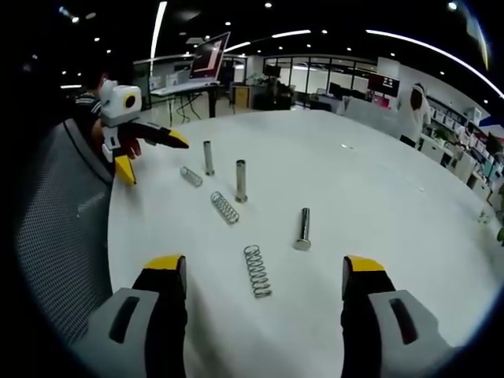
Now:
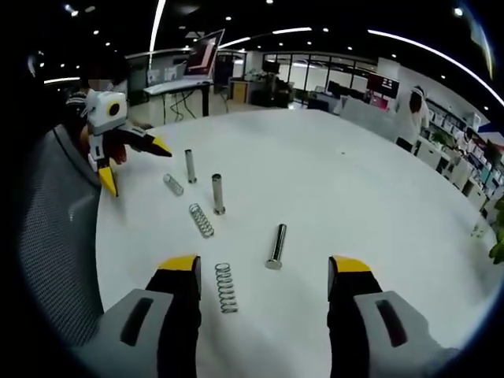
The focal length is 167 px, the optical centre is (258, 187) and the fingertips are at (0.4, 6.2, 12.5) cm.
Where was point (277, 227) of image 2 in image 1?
[301, 211]
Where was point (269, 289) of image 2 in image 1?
[297, 271]
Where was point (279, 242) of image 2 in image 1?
[305, 224]
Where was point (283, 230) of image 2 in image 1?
[307, 213]
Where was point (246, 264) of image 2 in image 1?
[275, 246]
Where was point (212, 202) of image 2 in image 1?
[233, 191]
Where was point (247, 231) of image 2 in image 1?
[271, 216]
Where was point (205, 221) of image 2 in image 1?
[229, 208]
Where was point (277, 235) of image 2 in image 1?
[302, 219]
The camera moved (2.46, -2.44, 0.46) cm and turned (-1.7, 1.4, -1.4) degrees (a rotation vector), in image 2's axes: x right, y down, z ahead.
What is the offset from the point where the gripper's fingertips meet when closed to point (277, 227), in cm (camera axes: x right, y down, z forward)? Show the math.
Same point in image 1: (301, 211)
Lens distortion: small
With the camera's turn undone = (301, 211) rotated by (1.7, -1.4, 1.4) degrees = (296, 207)
Shift in y = 207 - 227 = -20 px
Pixels from centre = 207 - 187 = 20 px
Depth = (focal length * move down - pixels from centre * move ahead) / shift = (167 * (-2.44) - 20 * 0.46) / (-20) = (-407.48 - 9.2) / (-20) = -416.68 / (-20) = 20.8 cm
Right of the camera: about 2.5 cm
Down from the camera: about 5.1 cm
From the fingertips = (right, down, depth) - fingertips = (2.5, 5.1, 20.8) - (0.4, 6.2, 12.5) = (2.1, -1.1, 8.3) cm
If I closed now, would that point be between the fingertips? no
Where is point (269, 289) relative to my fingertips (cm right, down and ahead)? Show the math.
Same point in image 1: (297, 271)
Lens distortion: too large to triangulate
Depth: about 14.4 cm
Right of the camera: about 1.2 cm
Down from the camera: about 10.2 cm
From the fingertips = (right, down, depth) - fingertips = (1.2, 10.2, 14.4) - (0.4, 6.2, 12.5) = (0.8, 4.0, 1.9) cm
If I closed now, would that point be between the fingertips? no
